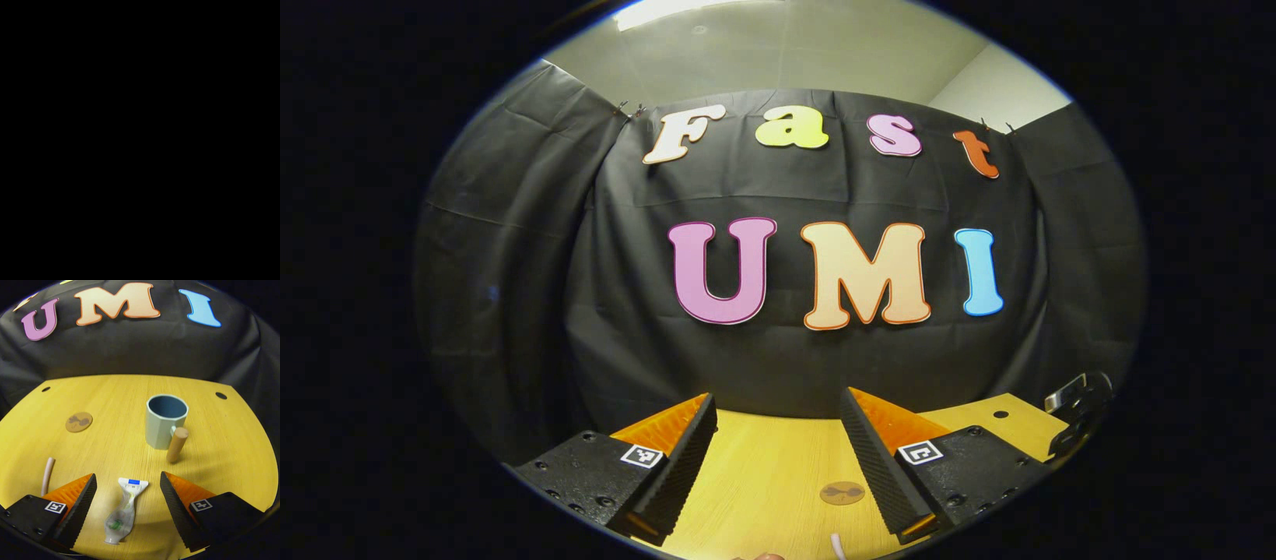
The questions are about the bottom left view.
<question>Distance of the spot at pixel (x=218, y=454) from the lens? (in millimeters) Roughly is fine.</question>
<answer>approx. 251 millimetres</answer>
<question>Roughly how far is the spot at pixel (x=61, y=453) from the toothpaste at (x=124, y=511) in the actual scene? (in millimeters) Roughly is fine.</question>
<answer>approx. 215 millimetres</answer>
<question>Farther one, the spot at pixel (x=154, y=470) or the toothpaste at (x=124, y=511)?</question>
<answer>the spot at pixel (x=154, y=470)</answer>
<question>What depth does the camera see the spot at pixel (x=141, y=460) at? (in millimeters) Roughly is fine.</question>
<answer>approx. 256 millimetres</answer>
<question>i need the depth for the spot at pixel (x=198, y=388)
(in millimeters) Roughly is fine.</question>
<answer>approx. 498 millimetres</answer>
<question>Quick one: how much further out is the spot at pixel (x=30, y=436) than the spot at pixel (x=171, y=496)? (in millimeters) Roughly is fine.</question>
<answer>approx. 197 millimetres</answer>
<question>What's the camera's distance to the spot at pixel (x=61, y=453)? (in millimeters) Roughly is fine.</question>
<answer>approx. 257 millimetres</answer>
